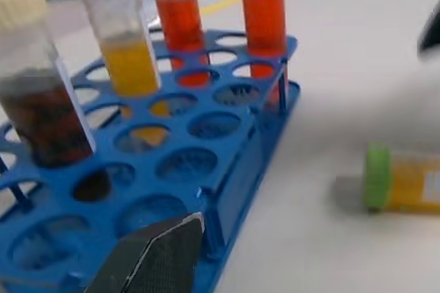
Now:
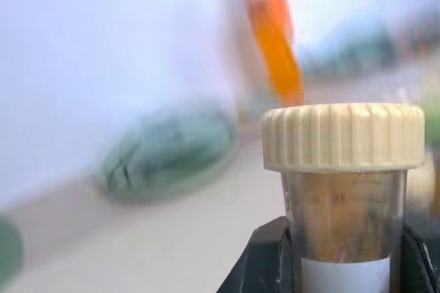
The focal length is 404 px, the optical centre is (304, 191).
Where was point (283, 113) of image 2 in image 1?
moved
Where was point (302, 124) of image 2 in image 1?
moved
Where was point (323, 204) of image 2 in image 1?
moved
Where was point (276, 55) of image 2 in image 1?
out of view
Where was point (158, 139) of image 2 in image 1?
out of view
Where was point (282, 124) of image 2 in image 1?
moved
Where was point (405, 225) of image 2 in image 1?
on the gripper
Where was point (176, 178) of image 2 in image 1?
out of view
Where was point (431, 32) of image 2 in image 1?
out of view
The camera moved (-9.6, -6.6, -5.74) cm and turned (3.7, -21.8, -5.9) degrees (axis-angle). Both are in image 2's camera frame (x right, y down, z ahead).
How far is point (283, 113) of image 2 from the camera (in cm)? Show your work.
Same point in image 1: it moved, so can't triangulate
Depth by eye ≈ 7.4 cm
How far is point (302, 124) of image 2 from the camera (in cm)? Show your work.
Same point in image 1: it moved, so can't triangulate
Depth by eye ≈ 7.2 cm
